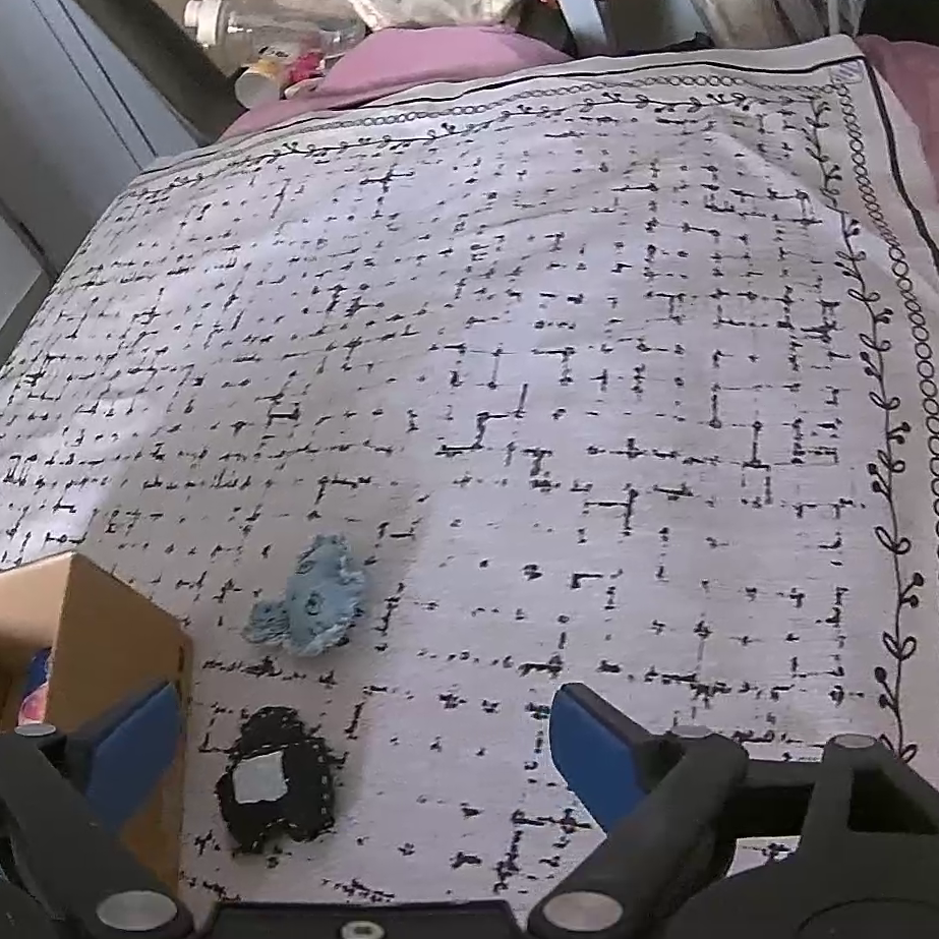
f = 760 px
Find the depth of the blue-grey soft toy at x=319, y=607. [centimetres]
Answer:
34.1 centimetres.
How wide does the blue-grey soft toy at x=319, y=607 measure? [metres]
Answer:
0.053 metres wide.
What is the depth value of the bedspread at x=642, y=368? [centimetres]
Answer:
The depth is 36.3 centimetres.
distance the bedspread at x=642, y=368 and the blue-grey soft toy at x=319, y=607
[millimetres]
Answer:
~200 millimetres
